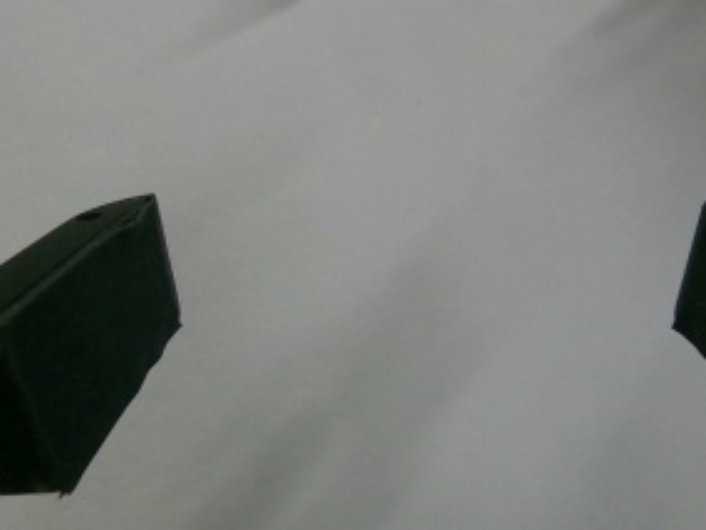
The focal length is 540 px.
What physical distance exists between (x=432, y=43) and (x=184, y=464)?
0.20 meters

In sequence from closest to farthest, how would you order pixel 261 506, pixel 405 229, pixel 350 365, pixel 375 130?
pixel 261 506 < pixel 350 365 < pixel 405 229 < pixel 375 130

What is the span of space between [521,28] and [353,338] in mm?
186

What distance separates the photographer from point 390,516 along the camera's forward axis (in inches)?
5.85

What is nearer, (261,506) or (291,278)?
(261,506)

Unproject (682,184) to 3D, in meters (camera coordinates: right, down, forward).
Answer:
(0.141, -0.035, 0.219)

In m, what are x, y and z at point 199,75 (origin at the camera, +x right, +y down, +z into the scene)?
(-0.063, -0.078, 0.227)

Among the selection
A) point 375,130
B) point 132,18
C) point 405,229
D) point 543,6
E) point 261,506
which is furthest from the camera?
point 543,6

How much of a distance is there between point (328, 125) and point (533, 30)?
12.3cm

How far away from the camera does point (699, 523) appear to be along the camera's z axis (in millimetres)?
152

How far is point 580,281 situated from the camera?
7.54 inches

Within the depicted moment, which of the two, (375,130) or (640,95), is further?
(640,95)

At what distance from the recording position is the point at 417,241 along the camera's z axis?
0.20m

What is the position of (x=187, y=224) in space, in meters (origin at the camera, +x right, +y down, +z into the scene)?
(-0.057, -0.014, 0.191)

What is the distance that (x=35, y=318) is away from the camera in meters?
0.06

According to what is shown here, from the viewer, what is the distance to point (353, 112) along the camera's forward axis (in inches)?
8.80

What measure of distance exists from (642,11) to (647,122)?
3.36 inches

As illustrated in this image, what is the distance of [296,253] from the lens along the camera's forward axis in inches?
7.41

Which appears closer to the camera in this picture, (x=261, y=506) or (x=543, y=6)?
(x=261, y=506)

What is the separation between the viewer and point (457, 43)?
0.25 meters

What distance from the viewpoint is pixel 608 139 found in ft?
0.75

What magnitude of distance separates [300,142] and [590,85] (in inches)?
5.53

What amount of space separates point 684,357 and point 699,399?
1.5cm
